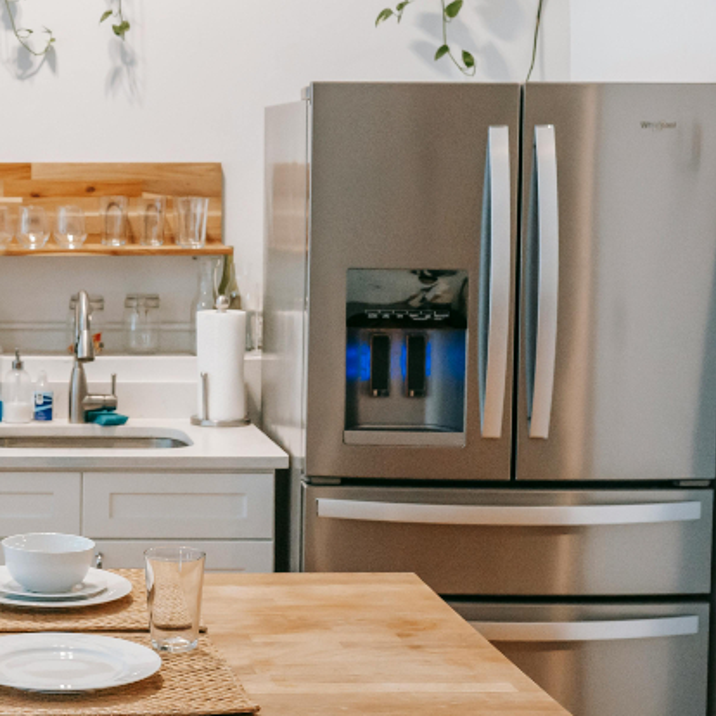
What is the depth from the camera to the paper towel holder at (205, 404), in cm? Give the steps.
Edge pixels: (201, 373), (248, 424)
Physical size parallel to the image plane ≈ 18.4 cm
Size in pixels = sqrt((248 - 201)^2 + (424 - 373)^2) = 69 px
Focal length ≈ 1130 px
Depth = focal length * physical size / size in pixels = 1130 * 18.4 / 69 = 301.3 cm
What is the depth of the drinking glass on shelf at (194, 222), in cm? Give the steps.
Edge pixels: (192, 196), (192, 248)
Physical size parallel to the image plane ≈ 14.2 cm
Size in pixels = 248 - 196 = 52 px
Depth = focal length * physical size / size in pixels = 1130 * 14.2 / 52 = 308.6 cm
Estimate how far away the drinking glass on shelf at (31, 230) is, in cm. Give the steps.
Edge pixels: (33, 205), (33, 249)
Physical size parallel to the image plane ≈ 12.0 cm
Size in pixels = 249 - 205 = 44 px
Depth = focal length * physical size / size in pixels = 1130 * 12.0 / 44 = 308.2 cm
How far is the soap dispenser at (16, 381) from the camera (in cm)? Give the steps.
Edge pixels: (18, 349), (17, 422)
Physical size parallel to the image plane ≈ 19.2 cm
Size in pixels = sqrt((18 - 17)^2 + (422 - 349)^2) = 73 px
Depth = focal length * physical size / size in pixels = 1130 * 19.2 / 73 = 297.2 cm
